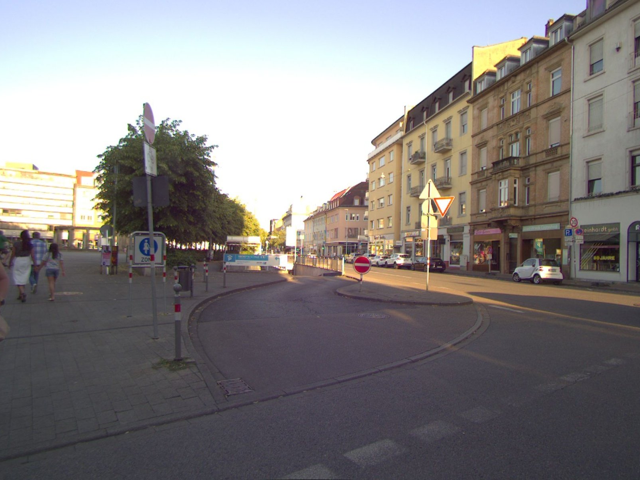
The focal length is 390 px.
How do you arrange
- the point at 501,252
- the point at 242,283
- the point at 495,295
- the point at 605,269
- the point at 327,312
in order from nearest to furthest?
1. the point at 327,312
2. the point at 495,295
3. the point at 242,283
4. the point at 605,269
5. the point at 501,252

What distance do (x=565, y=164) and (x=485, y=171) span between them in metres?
8.70

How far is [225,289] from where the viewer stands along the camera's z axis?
13764 millimetres

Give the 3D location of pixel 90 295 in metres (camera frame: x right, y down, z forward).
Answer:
(-6.33, 1.48, 10.67)

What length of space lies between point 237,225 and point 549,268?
118 feet

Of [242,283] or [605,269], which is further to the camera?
[605,269]

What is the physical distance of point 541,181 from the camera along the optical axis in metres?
29.7

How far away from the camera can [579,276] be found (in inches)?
1035

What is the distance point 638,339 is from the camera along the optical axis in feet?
24.2

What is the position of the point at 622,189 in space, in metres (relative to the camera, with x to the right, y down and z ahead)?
(17.68, -2.85, 23.62)

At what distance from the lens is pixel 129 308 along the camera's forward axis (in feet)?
28.1

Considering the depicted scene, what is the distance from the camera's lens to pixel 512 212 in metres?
31.6

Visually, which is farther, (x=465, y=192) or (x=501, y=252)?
(x=465, y=192)

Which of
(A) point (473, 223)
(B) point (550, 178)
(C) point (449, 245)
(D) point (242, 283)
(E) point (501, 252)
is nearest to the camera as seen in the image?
(D) point (242, 283)

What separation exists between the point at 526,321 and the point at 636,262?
20965mm

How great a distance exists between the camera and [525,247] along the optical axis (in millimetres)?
31641

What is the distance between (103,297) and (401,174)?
157ft

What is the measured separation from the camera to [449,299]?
12.0 metres

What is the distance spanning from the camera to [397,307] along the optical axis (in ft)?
35.1

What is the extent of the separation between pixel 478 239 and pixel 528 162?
973 cm

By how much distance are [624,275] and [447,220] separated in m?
19.3

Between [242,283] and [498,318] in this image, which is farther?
[242,283]

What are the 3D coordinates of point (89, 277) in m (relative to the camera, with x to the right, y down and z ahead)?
(-8.80, 1.39, 14.78)
